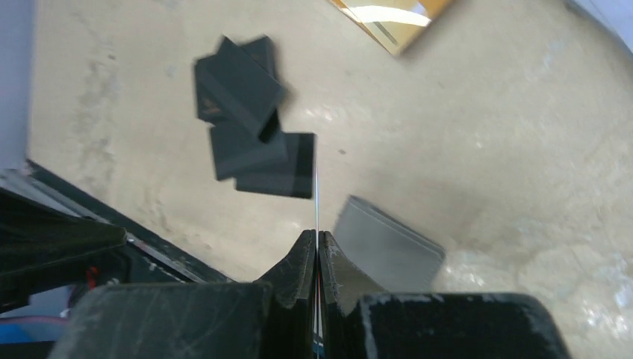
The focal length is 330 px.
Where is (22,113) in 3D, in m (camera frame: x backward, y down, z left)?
(-0.561, -0.124, 0.526)

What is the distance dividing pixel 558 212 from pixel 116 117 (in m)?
0.45

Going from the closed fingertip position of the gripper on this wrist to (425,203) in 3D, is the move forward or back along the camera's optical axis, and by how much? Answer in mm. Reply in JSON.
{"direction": "forward", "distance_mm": 70}

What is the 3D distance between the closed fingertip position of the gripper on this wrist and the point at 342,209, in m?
0.10

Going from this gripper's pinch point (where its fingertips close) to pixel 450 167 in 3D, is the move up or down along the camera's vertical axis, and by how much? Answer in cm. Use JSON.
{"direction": "up", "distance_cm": 3.7}

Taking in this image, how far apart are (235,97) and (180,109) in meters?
0.09

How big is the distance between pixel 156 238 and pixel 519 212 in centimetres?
35.8

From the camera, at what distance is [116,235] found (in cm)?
17.0

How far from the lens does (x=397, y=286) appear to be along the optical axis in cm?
22.2

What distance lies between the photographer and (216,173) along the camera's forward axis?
1.021ft

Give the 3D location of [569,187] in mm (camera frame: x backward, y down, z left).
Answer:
(-179, 2, -138)

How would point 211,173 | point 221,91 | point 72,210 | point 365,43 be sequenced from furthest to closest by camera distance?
point 72,210 > point 211,173 > point 221,91 > point 365,43

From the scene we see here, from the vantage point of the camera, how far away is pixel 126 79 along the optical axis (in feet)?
1.25

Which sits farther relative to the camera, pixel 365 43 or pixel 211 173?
pixel 211 173

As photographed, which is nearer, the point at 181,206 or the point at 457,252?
the point at 457,252

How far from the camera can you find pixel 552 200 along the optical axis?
0.601 feet

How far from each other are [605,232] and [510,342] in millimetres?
197

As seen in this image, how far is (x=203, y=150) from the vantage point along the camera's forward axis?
32.2 centimetres

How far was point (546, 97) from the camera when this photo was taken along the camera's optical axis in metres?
0.18

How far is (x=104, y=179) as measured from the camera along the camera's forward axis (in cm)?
41.7

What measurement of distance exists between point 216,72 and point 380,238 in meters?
0.20

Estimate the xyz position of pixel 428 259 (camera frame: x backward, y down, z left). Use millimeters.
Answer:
(-218, 50, -72)

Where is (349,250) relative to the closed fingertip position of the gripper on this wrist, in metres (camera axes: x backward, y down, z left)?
(-0.089, 0.022, -0.022)

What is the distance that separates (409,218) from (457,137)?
0.204ft

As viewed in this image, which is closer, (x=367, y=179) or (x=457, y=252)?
(x=457, y=252)

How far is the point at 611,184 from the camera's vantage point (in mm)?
170

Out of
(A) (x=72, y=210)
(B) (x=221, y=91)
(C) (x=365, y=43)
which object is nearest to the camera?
(C) (x=365, y=43)
